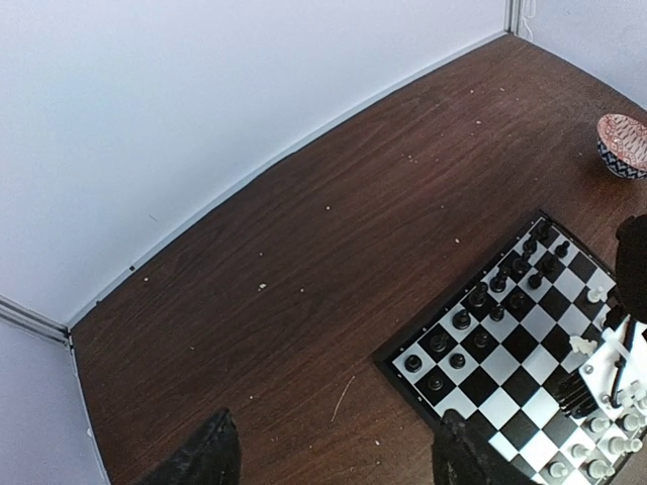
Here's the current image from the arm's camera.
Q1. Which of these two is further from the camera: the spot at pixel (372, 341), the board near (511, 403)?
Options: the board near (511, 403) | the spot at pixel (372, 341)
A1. the spot at pixel (372, 341)

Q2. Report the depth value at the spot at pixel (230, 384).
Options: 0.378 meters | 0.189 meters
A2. 0.378 meters

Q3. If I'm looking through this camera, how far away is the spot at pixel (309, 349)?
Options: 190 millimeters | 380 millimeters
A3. 380 millimeters

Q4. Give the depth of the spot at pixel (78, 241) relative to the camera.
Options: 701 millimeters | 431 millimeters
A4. 431 millimeters

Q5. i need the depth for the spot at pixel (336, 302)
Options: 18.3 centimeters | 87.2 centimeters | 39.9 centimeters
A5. 39.9 centimeters

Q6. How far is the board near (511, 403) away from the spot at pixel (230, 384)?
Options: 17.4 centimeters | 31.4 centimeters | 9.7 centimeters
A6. 31.4 centimeters

